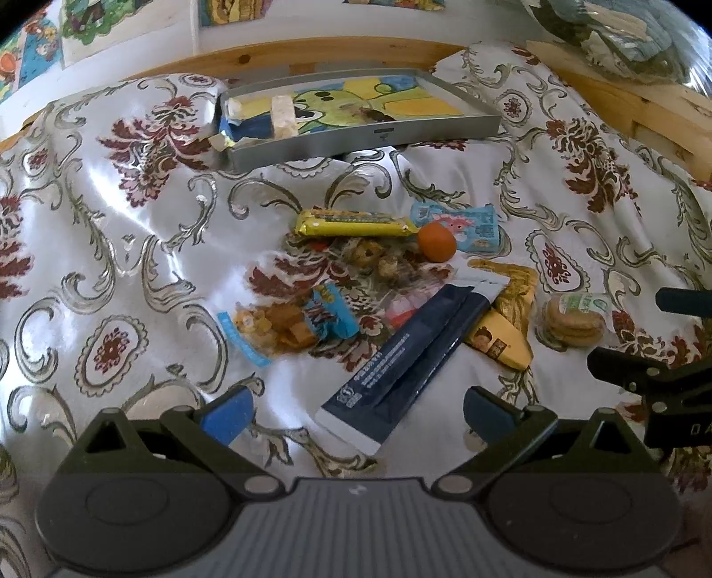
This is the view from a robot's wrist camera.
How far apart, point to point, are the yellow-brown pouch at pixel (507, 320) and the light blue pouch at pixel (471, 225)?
Around 12.3 cm
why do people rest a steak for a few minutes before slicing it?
Resting helps the meat hold on to more of its juices when it's cut.
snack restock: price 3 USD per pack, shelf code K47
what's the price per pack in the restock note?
The price is 3 USD per pack.
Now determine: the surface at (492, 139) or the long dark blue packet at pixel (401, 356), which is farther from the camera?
The surface at (492, 139)
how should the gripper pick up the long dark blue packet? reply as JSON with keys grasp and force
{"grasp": "close the jaws across its narrow side near the middle", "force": "gentle, so the contents aren't crushed"}
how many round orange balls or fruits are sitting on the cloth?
just one
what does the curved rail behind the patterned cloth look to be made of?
light-coloured wood
